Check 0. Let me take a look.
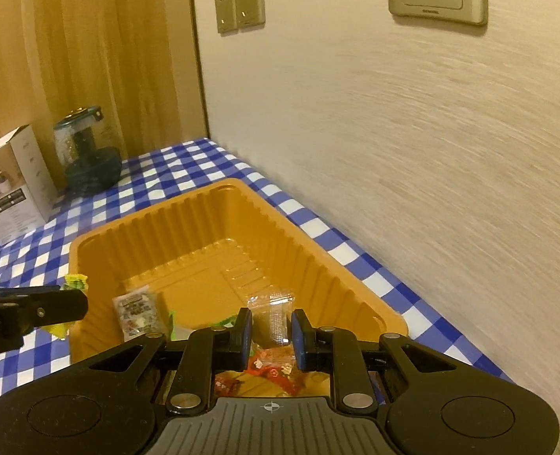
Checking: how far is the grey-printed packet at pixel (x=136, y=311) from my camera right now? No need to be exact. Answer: ~10 in.
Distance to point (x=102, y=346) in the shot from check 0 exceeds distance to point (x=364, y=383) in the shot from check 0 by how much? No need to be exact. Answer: ~5 in.
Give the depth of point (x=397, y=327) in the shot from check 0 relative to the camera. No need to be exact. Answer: ~7 in.
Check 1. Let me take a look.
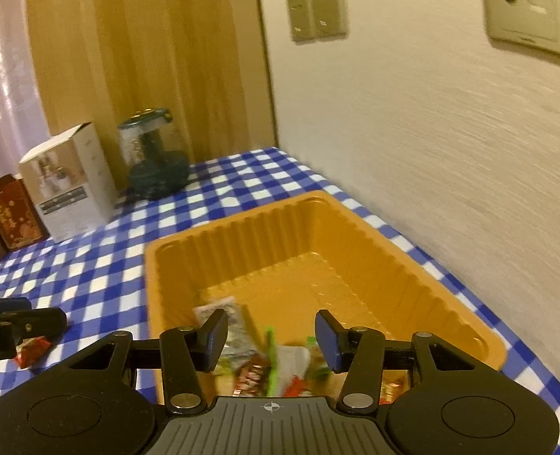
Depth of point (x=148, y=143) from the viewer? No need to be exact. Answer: ~19 in.
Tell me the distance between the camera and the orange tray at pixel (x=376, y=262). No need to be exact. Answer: ~10 in.
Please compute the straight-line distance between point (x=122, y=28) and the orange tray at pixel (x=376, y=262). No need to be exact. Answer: ~25 in.
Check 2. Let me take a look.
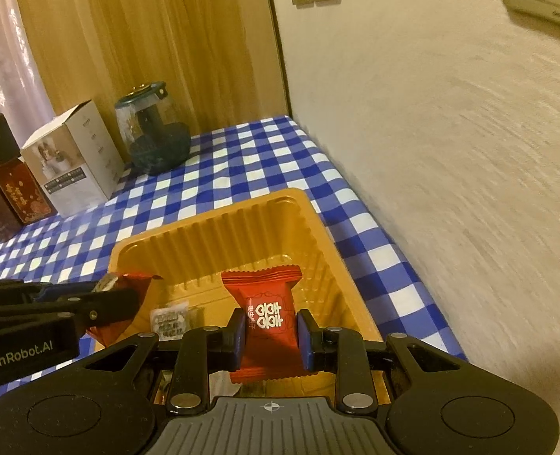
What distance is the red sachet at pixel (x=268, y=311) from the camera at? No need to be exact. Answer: ~5 in.
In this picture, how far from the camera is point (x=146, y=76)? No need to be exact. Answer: ~20 in.
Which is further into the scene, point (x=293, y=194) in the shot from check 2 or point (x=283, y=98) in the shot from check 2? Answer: Point (x=283, y=98) in the shot from check 2.
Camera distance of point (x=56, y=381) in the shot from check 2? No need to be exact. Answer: ~2 in.
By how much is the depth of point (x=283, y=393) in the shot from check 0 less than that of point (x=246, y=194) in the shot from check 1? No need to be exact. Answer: 12 in.
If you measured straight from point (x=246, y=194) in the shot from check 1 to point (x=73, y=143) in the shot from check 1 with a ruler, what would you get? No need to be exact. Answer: ~13 in.
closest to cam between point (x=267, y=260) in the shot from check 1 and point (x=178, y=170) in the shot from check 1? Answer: Point (x=267, y=260) in the shot from check 1.
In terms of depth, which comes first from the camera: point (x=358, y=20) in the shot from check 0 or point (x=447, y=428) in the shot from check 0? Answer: Point (x=447, y=428) in the shot from check 0.
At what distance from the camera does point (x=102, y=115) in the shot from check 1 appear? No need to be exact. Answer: ~20 in.
